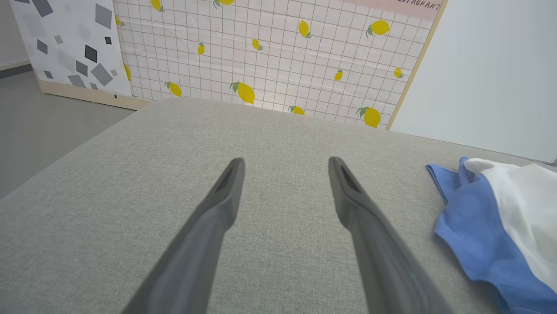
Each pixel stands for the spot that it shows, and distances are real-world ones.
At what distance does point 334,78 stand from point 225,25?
0.49 m

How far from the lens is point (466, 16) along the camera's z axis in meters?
0.82

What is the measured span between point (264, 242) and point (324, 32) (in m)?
0.84

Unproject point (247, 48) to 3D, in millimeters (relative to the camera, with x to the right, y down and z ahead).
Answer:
(-128, -415, 867)

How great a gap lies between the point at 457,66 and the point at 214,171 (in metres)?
1.17

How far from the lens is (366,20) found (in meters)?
0.78

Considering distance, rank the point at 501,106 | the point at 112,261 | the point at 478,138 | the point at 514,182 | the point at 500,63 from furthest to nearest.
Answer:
the point at 478,138 > the point at 501,106 > the point at 500,63 > the point at 514,182 > the point at 112,261

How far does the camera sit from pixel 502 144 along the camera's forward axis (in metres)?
1.10

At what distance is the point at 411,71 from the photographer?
2.802ft

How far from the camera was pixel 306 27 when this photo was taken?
809 millimetres

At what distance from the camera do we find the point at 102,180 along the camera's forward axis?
0.24 m

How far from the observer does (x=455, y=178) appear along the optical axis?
317mm

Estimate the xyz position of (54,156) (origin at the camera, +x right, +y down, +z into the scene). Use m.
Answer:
(-0.816, 0.028, 0.733)

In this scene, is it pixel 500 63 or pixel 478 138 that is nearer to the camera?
pixel 500 63

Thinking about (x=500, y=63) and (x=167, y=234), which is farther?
(x=500, y=63)

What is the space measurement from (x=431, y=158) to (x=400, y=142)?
61 millimetres

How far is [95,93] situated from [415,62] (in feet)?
4.89

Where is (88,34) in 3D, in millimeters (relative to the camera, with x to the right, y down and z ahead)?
(-830, -500, 881)

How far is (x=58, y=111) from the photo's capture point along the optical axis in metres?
0.97

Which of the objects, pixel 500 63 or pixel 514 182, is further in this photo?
pixel 500 63

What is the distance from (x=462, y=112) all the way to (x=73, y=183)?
1.43 m

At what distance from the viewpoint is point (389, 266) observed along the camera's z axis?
57 millimetres

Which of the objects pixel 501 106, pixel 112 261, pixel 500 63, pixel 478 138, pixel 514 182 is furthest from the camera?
pixel 478 138
